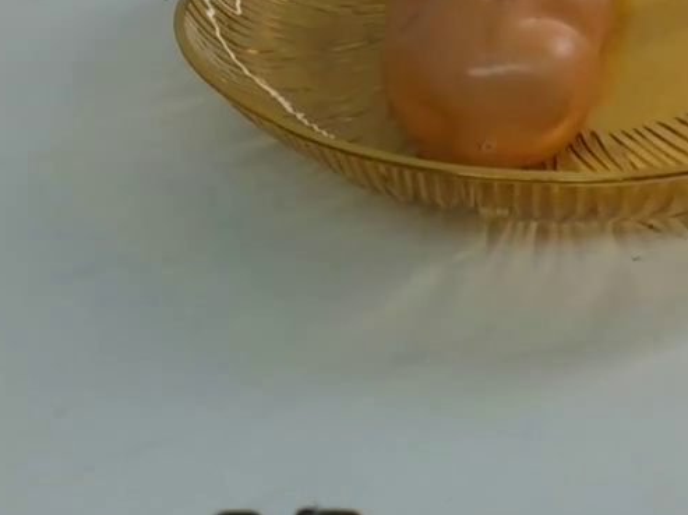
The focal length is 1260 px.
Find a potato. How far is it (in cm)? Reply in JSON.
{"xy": [496, 34], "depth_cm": 30.1}
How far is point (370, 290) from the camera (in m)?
0.335
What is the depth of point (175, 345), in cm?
33.2
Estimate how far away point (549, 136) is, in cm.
31.5
